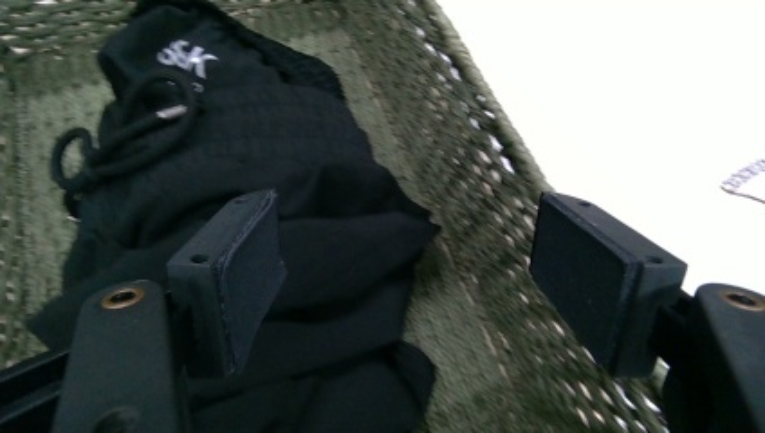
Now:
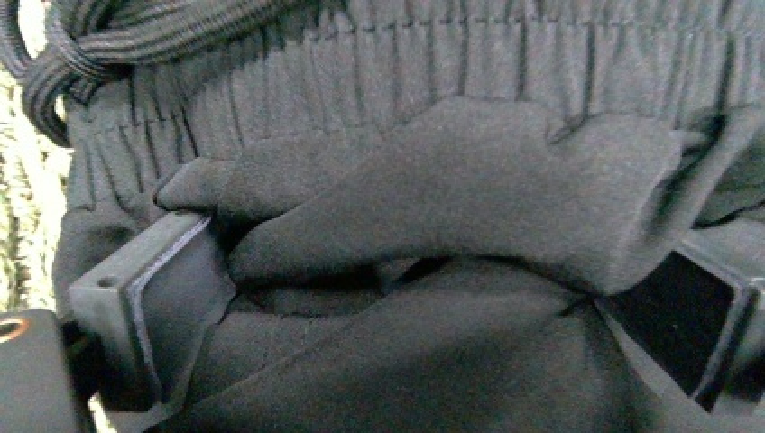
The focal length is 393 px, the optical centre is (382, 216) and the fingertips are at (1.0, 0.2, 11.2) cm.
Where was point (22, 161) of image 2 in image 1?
[36, 233]
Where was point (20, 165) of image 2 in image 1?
[35, 235]
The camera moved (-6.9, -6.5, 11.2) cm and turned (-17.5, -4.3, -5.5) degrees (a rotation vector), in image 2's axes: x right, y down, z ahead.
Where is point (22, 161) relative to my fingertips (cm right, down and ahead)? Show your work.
In image 1: (36, 233)
Lens distortion: small
With the camera's turn undone = (36, 233) rotated by (17.5, 4.3, 5.5) degrees = (77, 81)
Parallax in y = 81 - 161 = -80 px
Pixels from centre = 81 - 216 = -135 px
Depth = (focal length * move down - pixels from centre * move ahead) / parallax = (393 * (-6.5) - (-135) * 11.2) / (-80) = (-2554.5 - (-1512)) / (-80) = -1042.5 / (-80) = 13.0 cm
Right of the camera = (x - centre x) * depth / focal length = (22 - 382) * 13.0 / 393 = -11.9 cm
Down from the camera = (y - centre y) * depth / focal length = (161 - 216) * 13.0 / 393 = -1.8 cm
From the fingertips = (right, down, depth) - fingertips = (-11.9, -1.8, 13.0) - (1.0, 0.2, 11.2) = (-12.9, -2.0, 1.8) cm
If I closed now, would that point be between the fingertips? no
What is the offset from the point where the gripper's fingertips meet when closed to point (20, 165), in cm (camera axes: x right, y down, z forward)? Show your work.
In image 1: (35, 235)
Lens distortion: small
With the camera's turn undone = (35, 235) rotated by (17.5, 4.3, 5.5) degrees = (76, 83)
Parallax in y = 83 - 165 = -82 px
Pixels from centre = 83 - 216 = -133 px
Depth = (focal length * move down - pixels from centre * move ahead) / parallax = (393 * (-6.5) - (-133) * 11.2) / (-82) = (-2554.5 - (-1489.6)) / (-82) = -1064.9 / (-82) = 13.0 cm
Right of the camera = (x - centre x) * depth / focal length = (20 - 382) * 13.0 / 393 = -12.0 cm
Down from the camera = (y - centre y) * depth / focal length = (165 - 216) * 13.0 / 393 = -1.7 cm
From the fingertips = (right, down, depth) - fingertips = (-12.0, -1.7, 13.0) - (1.0, 0.2, 11.2) = (-13.0, -1.9, 1.8) cm
If I closed now, would that point be between the fingertips? no
